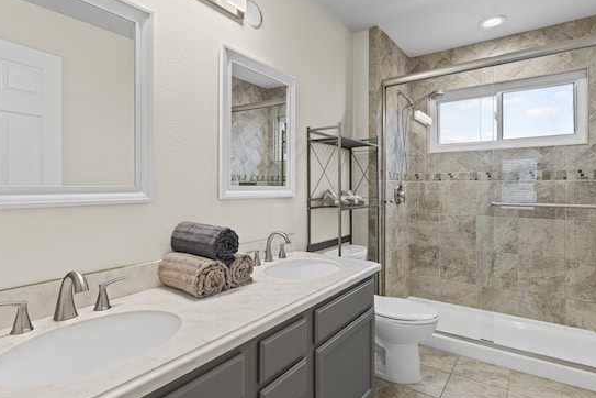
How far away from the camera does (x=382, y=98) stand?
8.96ft

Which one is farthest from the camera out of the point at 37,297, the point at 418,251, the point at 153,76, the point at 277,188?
the point at 418,251

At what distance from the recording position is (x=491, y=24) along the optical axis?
8.44 ft

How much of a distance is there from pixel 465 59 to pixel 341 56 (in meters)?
1.27

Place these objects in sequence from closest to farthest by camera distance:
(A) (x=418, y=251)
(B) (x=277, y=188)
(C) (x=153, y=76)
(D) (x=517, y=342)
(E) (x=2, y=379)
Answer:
(E) (x=2, y=379) → (C) (x=153, y=76) → (B) (x=277, y=188) → (D) (x=517, y=342) → (A) (x=418, y=251)

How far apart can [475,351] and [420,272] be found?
86cm

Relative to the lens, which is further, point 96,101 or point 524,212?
point 524,212

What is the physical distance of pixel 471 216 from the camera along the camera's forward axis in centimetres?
284

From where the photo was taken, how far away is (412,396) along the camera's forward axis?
6.33 ft

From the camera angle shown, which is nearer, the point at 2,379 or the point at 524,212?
the point at 2,379

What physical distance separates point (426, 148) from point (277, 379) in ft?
7.96

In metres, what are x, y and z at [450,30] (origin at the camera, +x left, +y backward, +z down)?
(-1.29, -2.68, -1.42)

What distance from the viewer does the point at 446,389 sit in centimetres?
198

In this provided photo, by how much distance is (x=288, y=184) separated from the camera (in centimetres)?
206

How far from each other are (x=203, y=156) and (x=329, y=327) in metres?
0.94

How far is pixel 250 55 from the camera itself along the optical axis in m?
1.78

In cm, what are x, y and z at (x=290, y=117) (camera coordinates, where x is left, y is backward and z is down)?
(5, -206, -52)

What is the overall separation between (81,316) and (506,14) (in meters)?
3.19

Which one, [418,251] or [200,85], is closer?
[200,85]

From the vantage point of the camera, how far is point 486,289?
105 inches

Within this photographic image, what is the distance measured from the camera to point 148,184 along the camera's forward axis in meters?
1.33

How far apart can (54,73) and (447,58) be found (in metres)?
3.13

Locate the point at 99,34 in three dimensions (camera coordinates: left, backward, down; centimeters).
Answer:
(73, -121, -60)
